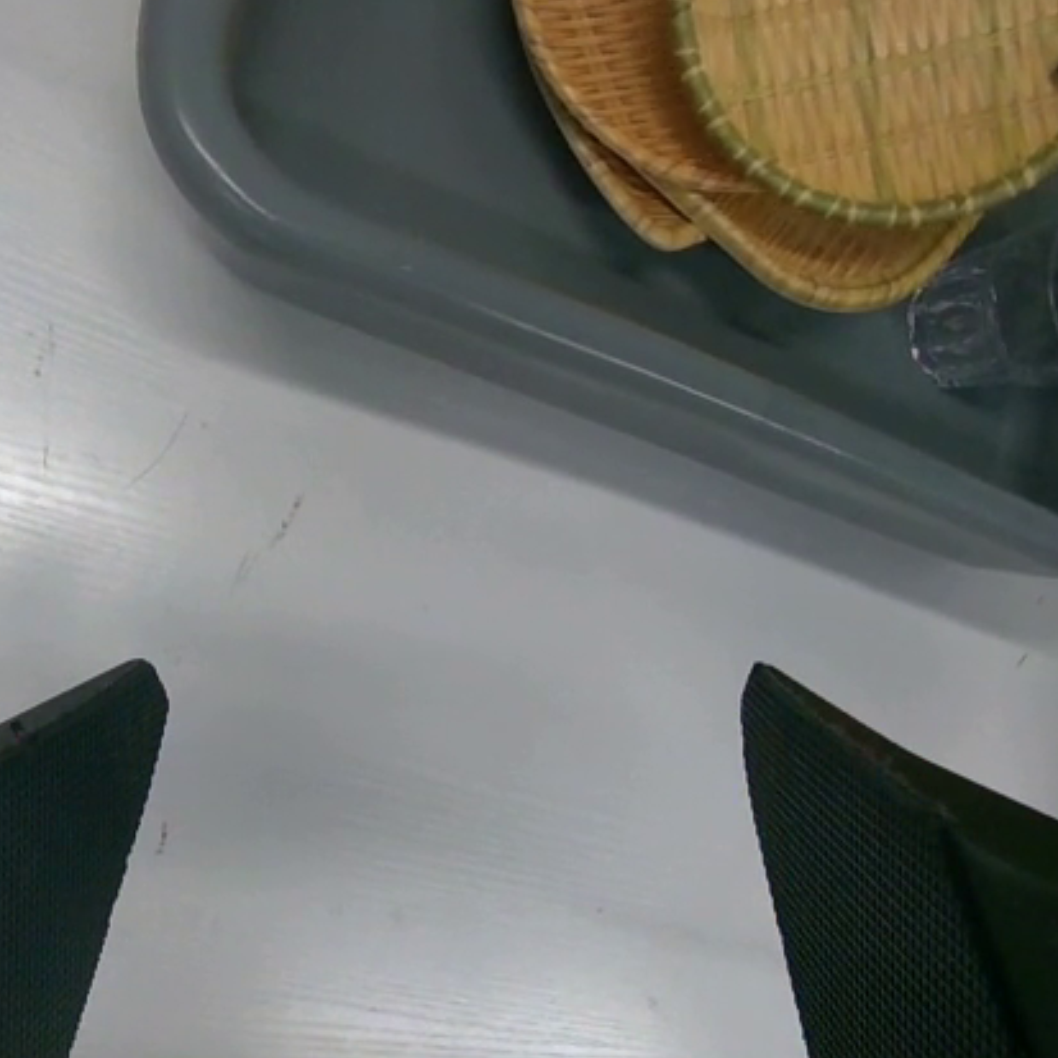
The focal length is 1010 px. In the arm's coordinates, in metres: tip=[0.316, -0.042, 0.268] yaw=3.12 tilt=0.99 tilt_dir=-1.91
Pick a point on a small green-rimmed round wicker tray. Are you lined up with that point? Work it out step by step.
Small green-rimmed round wicker tray: at (877, 83)
Where the gripper would land if it went straight down: (182, 631)
Gap right in the picture ≈ 0.233 m
Gap up in the picture ≈ 0.207 m
Picture right, in the arm's axes = (cos(yaw), sin(yaw)) = (cos(3.12), sin(3.12)) = (-1.000, 0.022)
Picture up, in the arm's axes = (-sin(yaw), cos(yaw)) = (-0.022, -1.000)
Move = gap right × picture right + gap up × picture up = 0.233 × (-1.000, 0.022) + 0.207 × (-0.022, -1.000) = (-0.238, -0.202) m
New position = tip + move = (0.316, -0.042) + (-0.238, -0.202) = (0.078, -0.244) m
Distance to move = √((-0.238)² + (-0.202)²) = 0.312 m
Lined up (within 0.02 m)? 0.312 ≥ 0.02, so no
